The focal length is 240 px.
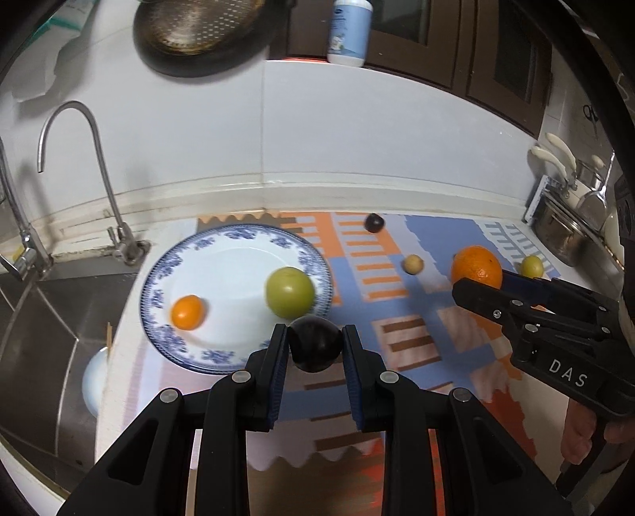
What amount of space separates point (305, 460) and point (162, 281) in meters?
0.24

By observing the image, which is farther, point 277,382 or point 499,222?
point 499,222

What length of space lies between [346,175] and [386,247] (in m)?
0.15

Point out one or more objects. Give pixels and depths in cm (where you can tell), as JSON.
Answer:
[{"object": "blue-rimmed plate", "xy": [159, 286], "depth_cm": 24.0}, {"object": "dark plum", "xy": [316, 343], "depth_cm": 10.4}, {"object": "steel sink", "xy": [36, 318]}, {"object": "green fruit", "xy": [290, 293], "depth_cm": 21.1}, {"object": "tap", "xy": [102, 158]}, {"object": "small orange fruit", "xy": [187, 312], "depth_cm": 20.2}]

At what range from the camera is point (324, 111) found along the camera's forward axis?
12.07 inches

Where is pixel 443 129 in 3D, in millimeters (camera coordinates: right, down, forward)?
(232, -253, 343)

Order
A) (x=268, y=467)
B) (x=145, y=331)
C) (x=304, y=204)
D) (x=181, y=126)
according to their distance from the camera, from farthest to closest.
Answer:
(x=304, y=204)
(x=181, y=126)
(x=145, y=331)
(x=268, y=467)

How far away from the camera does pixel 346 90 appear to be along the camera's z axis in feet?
0.94

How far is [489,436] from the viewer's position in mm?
43

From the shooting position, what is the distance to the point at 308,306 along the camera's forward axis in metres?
0.22

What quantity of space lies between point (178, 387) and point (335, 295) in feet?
0.61

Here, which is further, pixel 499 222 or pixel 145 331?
pixel 499 222

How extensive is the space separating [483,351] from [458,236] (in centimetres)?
23.8

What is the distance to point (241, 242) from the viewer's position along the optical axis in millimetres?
311

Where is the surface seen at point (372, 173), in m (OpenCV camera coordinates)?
(0.100, -0.167, 0.393)

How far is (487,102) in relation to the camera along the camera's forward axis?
1.149 ft

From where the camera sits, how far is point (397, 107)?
0.31 m

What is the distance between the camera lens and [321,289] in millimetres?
255
